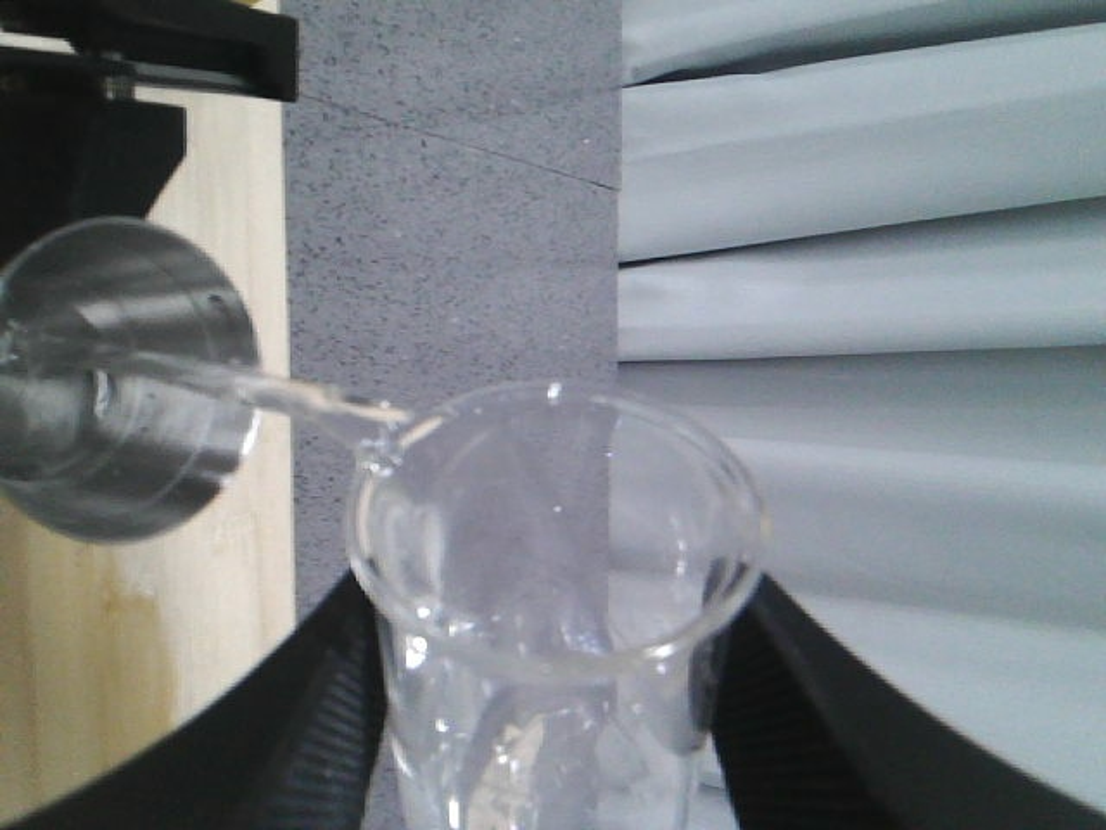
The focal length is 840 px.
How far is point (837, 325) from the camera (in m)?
0.517
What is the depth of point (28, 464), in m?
0.124
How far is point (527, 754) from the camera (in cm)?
10.1
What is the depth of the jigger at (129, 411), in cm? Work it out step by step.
Physical size ≈ 4.8 cm
Edge pixels: (129, 218), (129, 540)
Apparent size = 540 − 218 = 322 px
Distance from the camera = focal length × physical size ÷ apparent size = 840 × 4.8 ÷ 322 = 12.5 cm
